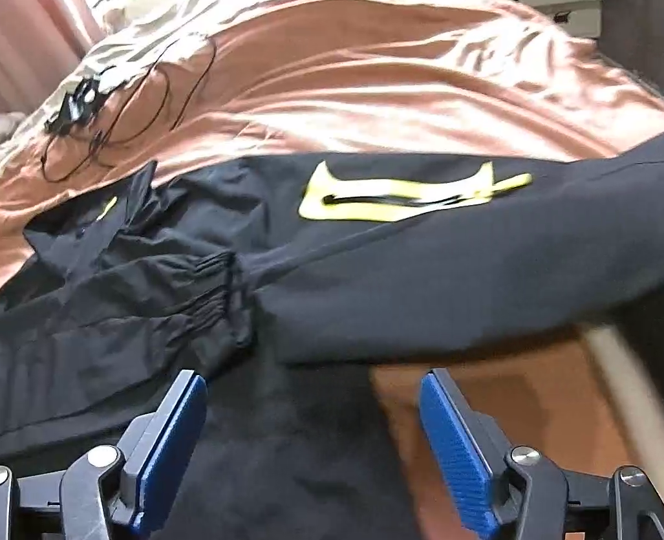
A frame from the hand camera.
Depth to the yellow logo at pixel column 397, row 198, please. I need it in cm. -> 32.4
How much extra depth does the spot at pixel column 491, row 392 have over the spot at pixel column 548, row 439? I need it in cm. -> 2.9
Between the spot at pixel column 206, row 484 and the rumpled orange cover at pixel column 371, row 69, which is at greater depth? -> rumpled orange cover at pixel column 371, row 69
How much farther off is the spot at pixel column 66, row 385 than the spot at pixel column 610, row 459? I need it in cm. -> 14.5
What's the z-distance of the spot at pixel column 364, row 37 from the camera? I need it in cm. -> 51.8
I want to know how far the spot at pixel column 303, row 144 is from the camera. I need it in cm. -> 41.8
